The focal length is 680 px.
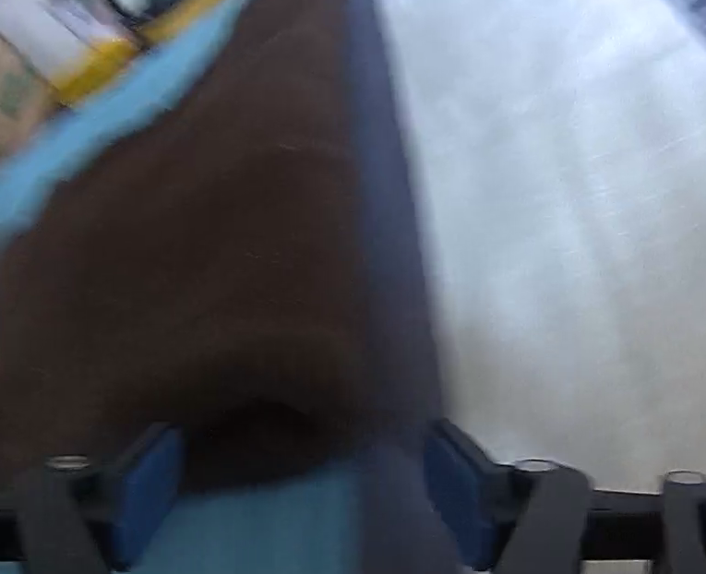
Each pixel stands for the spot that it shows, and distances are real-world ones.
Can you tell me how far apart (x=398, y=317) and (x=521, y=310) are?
1.66 inches

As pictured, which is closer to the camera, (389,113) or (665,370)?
(665,370)

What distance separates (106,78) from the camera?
1.76m

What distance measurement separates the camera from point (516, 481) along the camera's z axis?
0.317 ft

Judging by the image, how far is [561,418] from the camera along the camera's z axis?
0.561ft

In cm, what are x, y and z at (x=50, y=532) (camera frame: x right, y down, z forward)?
(-3.6, 3.0, 7.5)

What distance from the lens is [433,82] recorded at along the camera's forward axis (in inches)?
11.72

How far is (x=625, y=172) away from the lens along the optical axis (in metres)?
0.21

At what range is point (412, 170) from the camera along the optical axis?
0.26 metres

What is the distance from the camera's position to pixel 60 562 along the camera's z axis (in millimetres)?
68

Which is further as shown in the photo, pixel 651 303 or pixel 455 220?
pixel 455 220

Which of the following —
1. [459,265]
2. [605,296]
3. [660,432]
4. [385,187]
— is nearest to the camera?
[660,432]

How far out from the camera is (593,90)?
23.9 centimetres

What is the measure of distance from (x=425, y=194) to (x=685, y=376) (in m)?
0.12

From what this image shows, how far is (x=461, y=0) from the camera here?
13.07 inches

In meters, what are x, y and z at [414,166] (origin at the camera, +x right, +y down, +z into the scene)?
(0.024, -0.047, 0.266)

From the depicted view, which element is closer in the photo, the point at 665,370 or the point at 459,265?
the point at 665,370

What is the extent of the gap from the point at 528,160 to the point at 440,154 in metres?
0.04

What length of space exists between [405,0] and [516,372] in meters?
0.25

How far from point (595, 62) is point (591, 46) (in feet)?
0.04

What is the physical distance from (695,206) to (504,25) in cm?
14.9

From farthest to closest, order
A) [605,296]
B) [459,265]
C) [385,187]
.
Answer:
[385,187] > [459,265] > [605,296]

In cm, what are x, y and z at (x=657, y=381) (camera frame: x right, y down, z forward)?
(7.7, 2.4, 16.2)
